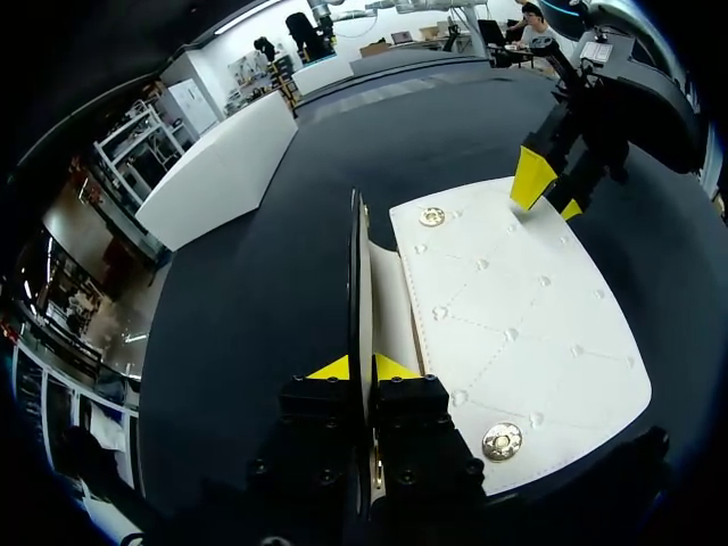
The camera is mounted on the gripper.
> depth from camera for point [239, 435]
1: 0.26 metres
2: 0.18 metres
2
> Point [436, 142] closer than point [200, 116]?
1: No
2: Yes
2
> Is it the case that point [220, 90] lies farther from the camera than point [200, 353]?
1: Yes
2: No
1
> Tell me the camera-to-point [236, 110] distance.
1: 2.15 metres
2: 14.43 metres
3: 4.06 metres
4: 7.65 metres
3
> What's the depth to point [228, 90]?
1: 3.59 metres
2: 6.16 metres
1
